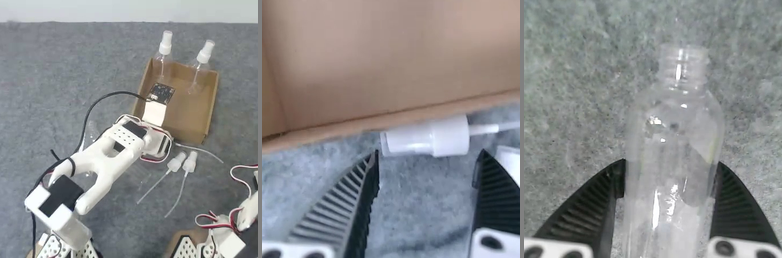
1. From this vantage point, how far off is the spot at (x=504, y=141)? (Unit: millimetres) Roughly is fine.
155 mm
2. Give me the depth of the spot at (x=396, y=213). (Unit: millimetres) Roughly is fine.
158 mm
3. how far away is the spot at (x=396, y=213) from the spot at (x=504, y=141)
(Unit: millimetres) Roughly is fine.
79 mm
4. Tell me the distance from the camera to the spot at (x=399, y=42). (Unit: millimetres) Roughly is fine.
159 mm
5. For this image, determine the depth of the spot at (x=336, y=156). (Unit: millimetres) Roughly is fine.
154 mm
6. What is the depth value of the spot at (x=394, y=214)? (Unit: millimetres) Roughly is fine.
158 mm
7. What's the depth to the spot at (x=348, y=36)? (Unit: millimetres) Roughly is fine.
157 mm
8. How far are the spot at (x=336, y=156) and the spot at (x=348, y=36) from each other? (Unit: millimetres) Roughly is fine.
72 mm
